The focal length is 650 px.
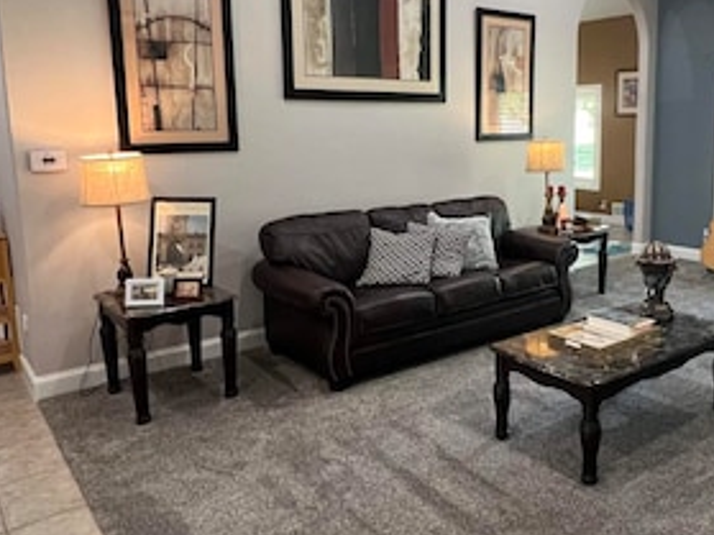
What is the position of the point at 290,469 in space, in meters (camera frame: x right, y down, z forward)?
(-0.25, 0.85, 2.94)

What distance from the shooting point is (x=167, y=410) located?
363 centimetres

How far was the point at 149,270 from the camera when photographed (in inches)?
152

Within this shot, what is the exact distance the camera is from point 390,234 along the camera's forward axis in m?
4.25

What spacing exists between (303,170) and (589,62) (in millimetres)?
5909

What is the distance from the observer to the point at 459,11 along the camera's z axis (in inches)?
191

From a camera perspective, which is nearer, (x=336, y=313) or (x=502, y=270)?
(x=336, y=313)

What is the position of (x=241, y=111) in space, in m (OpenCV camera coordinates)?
(-0.67, -0.99, 4.11)

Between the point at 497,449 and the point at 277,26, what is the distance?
9.41 ft

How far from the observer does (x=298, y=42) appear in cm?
419

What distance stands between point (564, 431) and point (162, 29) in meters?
3.07

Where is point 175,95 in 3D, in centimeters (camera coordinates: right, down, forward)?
(-101, -102, 390)

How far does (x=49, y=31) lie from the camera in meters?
3.57

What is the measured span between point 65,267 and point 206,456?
1.47 meters

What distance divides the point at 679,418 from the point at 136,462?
2.55m

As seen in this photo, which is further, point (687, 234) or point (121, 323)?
point (687, 234)

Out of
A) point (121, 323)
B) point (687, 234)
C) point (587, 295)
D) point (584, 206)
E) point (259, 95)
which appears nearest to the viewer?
point (121, 323)

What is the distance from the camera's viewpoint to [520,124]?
539 cm

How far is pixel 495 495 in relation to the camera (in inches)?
102

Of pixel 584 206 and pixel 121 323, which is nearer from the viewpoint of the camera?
pixel 121 323

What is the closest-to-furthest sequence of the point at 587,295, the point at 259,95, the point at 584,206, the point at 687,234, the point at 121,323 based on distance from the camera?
the point at 121,323, the point at 259,95, the point at 587,295, the point at 687,234, the point at 584,206

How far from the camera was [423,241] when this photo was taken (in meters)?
4.11

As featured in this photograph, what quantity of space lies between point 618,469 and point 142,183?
2.70 metres
